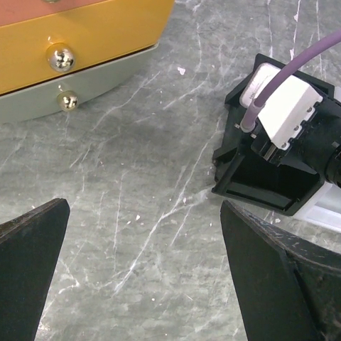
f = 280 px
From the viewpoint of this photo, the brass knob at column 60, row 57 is 21.6 cm away.
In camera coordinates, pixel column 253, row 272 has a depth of 10.9 cm.
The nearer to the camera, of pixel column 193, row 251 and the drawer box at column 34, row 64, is the drawer box at column 34, row 64.
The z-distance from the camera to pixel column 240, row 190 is 36.2 cm.
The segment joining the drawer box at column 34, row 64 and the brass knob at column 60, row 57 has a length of 2.6 cm.
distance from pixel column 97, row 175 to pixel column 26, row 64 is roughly 16.1 cm
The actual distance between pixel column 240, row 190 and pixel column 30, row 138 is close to 27.2 cm.
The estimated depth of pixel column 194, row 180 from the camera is 38.5 cm.
